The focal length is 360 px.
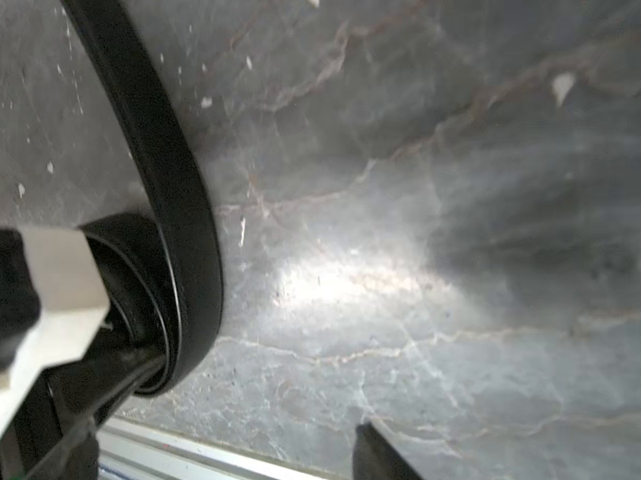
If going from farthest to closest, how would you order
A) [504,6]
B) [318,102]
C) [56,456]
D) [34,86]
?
[34,86], [318,102], [504,6], [56,456]

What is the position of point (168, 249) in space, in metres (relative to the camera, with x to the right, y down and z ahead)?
(-0.070, 0.004, 0.153)

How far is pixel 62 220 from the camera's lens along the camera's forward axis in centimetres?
22.6

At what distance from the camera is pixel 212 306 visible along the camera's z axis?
0.593 ft

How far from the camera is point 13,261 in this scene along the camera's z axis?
0.08 m

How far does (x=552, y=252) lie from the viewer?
0.440ft

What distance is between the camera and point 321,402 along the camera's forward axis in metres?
0.19

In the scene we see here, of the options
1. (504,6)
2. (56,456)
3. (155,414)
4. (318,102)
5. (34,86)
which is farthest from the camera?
(155,414)

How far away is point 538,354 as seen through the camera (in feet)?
0.48

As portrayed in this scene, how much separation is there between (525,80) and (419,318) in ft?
0.27

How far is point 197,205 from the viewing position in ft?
0.55

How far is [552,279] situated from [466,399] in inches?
2.16

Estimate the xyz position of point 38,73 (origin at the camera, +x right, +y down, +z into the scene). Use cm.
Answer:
(-17.5, -9.8, 18.9)

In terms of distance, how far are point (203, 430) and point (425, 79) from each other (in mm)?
230

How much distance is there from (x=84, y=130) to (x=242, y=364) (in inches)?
6.33

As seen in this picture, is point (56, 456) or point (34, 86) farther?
point (34, 86)

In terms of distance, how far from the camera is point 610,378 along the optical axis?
141mm

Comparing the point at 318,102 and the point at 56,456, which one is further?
the point at 318,102

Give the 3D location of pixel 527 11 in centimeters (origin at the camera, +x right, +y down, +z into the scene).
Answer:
(5.5, -5.9, 11.6)

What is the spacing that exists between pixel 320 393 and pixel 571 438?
3.65 inches

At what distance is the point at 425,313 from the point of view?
0.15 meters

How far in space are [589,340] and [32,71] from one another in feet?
0.98

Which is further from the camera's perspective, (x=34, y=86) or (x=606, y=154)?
(x=34, y=86)
